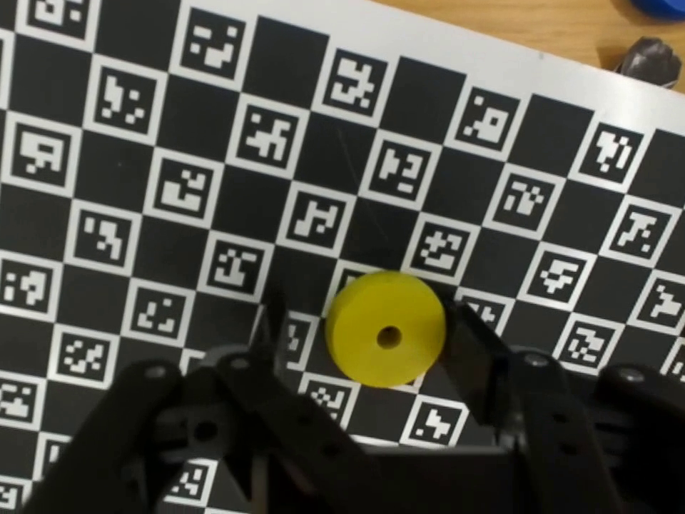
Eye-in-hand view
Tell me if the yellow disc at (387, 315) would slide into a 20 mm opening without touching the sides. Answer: no
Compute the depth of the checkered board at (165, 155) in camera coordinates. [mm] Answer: 149 mm
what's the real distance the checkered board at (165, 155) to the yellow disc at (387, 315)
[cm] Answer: 8 cm
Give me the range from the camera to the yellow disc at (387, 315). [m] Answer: 0.16 m
